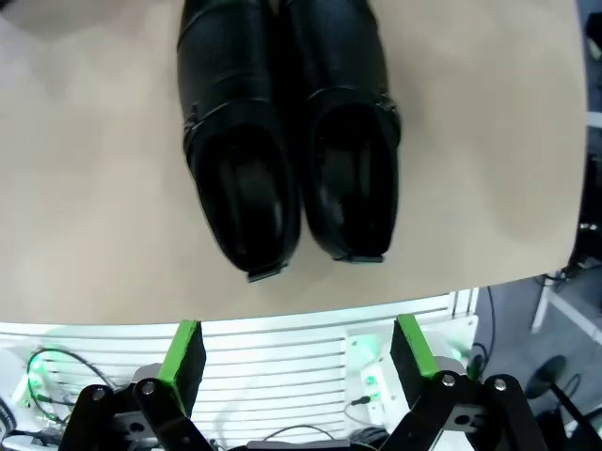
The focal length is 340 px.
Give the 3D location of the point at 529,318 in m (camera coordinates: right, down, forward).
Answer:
(1.257, 0.480, 1.542)

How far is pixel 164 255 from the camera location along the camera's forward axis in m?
0.321

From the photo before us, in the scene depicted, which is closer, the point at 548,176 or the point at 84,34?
the point at 84,34

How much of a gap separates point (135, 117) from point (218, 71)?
118 millimetres

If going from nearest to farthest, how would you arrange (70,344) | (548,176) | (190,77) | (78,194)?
1. (190,77)
2. (78,194)
3. (548,176)
4. (70,344)

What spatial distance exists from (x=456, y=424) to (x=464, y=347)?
1.769ft

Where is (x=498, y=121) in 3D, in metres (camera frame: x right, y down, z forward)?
(0.208, -0.115, 0.306)

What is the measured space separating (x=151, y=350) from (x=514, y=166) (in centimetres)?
59.3

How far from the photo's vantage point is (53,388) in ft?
1.684

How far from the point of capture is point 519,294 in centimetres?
147.8

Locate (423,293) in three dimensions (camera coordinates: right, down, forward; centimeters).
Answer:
(13.7, 7.0, 35.9)

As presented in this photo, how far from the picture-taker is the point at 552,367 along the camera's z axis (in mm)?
1714

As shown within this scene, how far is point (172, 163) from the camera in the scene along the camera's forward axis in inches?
11.61

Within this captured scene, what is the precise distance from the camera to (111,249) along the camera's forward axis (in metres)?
0.314

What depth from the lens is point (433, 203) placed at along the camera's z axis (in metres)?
0.328

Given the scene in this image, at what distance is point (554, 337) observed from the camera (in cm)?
162.3

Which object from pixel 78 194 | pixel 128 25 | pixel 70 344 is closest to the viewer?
pixel 128 25

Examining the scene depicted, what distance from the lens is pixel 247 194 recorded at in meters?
0.221

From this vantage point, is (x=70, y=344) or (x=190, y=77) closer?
(x=190, y=77)

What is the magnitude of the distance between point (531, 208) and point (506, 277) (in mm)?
91

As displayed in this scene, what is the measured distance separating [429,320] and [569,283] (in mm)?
1618

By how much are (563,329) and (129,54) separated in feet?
7.821

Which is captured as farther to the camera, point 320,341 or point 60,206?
point 320,341
